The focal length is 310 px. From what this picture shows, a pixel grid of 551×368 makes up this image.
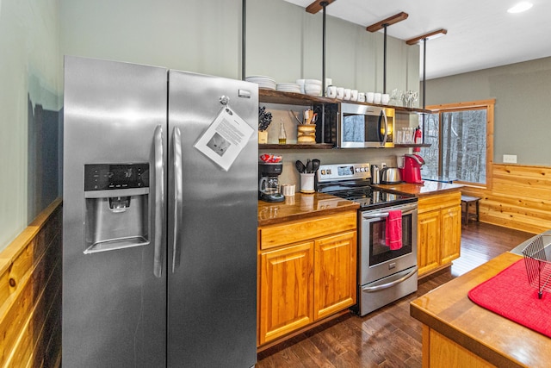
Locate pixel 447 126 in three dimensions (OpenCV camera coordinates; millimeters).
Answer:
(3256, -1093, 5801)

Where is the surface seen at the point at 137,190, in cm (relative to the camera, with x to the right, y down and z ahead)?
(-65, 3, 144)

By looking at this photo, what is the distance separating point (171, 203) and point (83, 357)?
2.55ft

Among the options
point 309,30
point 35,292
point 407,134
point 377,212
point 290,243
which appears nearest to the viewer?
point 35,292

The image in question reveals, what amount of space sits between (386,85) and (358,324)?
2.57 meters

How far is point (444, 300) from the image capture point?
993mm

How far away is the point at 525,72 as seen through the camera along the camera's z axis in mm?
4641

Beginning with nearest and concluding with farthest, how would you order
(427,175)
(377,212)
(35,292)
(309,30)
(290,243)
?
(35,292)
(290,243)
(377,212)
(309,30)
(427,175)

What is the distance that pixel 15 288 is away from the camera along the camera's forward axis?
3.35ft

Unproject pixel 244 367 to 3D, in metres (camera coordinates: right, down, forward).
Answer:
(-0.19, 1.09, 1.82)

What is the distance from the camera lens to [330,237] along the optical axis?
2.21 metres

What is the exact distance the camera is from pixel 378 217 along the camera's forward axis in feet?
7.97

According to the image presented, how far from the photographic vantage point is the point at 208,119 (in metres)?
1.61

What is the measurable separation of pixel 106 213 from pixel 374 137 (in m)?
2.44

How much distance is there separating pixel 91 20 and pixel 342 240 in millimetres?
2252

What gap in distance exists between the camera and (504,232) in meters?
4.72

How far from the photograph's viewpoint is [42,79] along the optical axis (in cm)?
155

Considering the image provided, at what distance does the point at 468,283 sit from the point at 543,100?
4.94m

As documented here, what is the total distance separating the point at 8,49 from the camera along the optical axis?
1064 millimetres

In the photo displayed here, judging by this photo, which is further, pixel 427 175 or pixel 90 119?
pixel 427 175

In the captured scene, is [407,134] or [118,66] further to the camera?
[407,134]

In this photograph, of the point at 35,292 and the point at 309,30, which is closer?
the point at 35,292

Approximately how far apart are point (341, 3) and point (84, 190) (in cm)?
260
